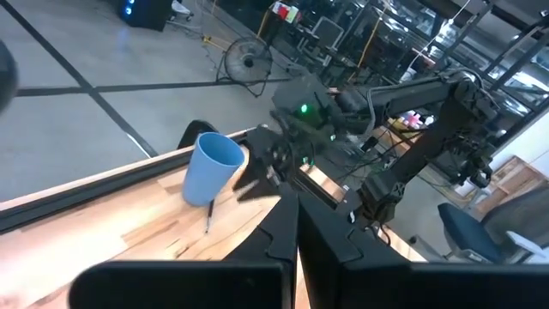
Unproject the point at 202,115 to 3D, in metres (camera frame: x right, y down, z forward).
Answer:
(-0.645, -0.362, 2.417)

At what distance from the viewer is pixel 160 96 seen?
2.307 meters

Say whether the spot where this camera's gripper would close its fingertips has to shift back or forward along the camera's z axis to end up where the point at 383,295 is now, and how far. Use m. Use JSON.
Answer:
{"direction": "back", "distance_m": 0.066}

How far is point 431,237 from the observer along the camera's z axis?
8.946 feet

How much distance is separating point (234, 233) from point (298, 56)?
4.407 metres

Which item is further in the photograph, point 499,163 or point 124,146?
point 499,163

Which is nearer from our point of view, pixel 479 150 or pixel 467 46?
pixel 479 150

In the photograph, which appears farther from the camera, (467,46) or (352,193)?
(467,46)

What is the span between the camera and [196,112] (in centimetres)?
241.6

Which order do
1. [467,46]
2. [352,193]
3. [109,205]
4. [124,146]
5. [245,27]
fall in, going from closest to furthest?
[109,205] < [352,193] < [124,146] < [467,46] < [245,27]

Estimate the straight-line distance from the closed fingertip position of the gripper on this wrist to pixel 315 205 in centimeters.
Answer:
1.9

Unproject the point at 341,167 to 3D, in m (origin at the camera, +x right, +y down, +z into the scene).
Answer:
(0.635, 0.103, 2.698)

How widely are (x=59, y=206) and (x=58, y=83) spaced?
1.906m

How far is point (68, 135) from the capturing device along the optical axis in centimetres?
153.5

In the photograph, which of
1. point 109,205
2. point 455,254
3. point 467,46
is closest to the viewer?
point 109,205

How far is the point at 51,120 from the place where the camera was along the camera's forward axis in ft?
5.093

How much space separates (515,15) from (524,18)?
101 millimetres

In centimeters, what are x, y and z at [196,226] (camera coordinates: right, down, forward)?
(-13.8, 11.9, 47.9)

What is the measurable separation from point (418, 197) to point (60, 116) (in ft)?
11.549

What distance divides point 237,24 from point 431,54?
317.5 cm

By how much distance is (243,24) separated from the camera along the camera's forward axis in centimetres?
484.6

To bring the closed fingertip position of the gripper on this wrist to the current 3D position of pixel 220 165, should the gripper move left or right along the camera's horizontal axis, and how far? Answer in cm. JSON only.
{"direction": "left", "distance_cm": 9.8}

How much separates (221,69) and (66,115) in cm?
190.3

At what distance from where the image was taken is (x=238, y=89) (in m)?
3.294

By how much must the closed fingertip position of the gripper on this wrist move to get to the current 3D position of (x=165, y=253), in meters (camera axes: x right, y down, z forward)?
(-0.175, 0.125, 0.303)

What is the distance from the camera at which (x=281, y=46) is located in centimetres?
463.5

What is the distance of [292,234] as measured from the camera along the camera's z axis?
7.0 cm
